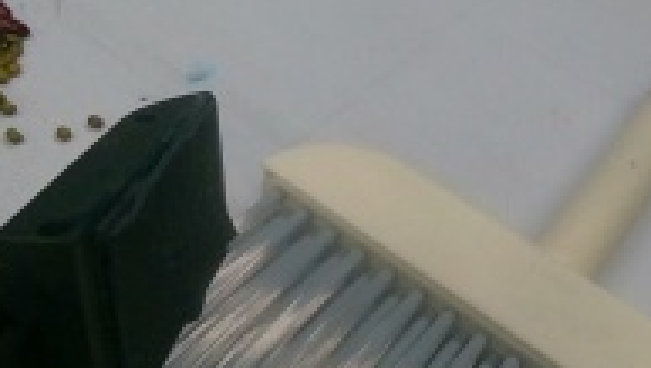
Give the depth of the point at (298, 339) relative to the camera. I need it in cm. Return JSON.
Answer: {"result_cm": 18.5}
Of the point at (244, 102) and the point at (446, 241), which sits deeper in the scene? Return JSON.
Answer: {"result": "point at (244, 102)"}
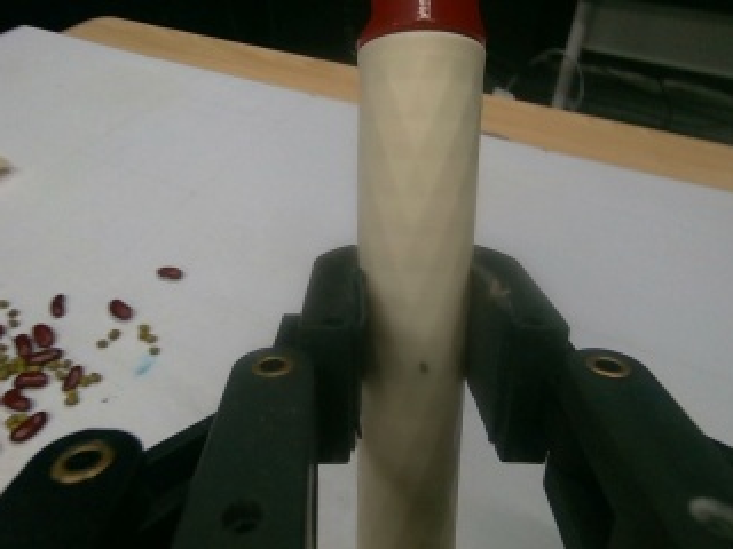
Give the depth of the point at (603, 110) relative to the camera. I need it in cm. Return JSON.
Answer: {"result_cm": 160.6}
Of the point at (385, 460) and the point at (269, 415), which sits deeper in the scene? Return JSON.
Answer: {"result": "point at (385, 460)"}
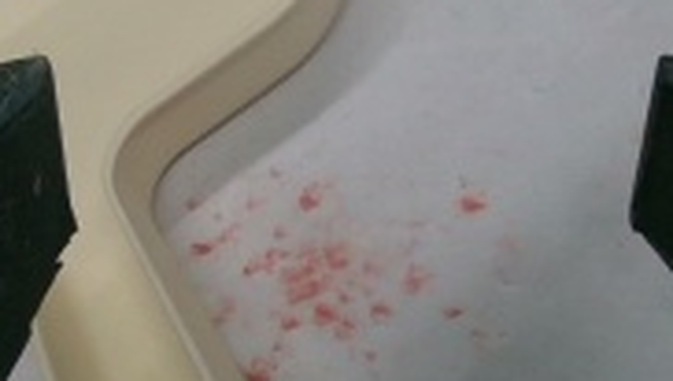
Give the depth of the point at (83, 72) relative to the camera. I need it in cm. Return JSON.
Answer: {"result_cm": 20.0}
Of the point at (112, 42) and the point at (482, 83), which sits deeper in the scene? Return JSON.
Answer: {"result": "point at (112, 42)"}
